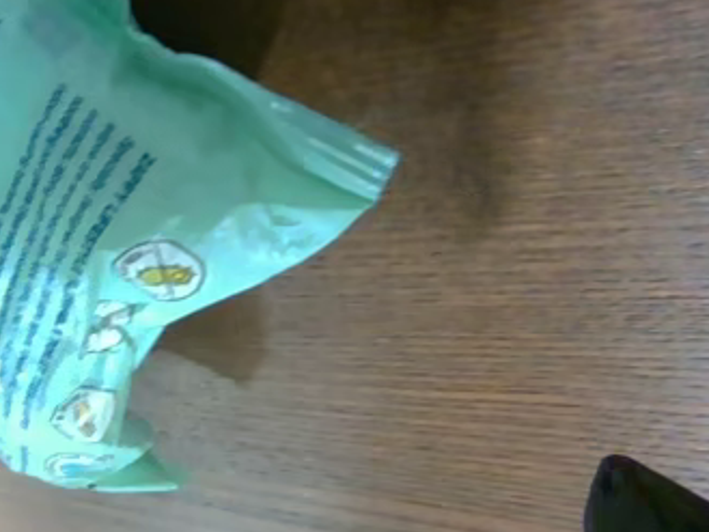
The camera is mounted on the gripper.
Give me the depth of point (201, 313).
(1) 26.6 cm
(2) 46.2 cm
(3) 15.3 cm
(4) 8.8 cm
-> 3
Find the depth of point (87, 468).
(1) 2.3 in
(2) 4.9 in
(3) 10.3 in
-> 2
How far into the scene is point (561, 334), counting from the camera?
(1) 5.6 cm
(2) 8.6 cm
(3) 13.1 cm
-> 3
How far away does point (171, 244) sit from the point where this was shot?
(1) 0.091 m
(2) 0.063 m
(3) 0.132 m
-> 1
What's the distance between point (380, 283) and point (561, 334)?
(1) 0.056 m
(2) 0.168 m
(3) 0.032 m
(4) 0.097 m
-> 3
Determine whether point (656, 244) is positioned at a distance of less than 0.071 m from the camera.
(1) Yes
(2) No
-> 2
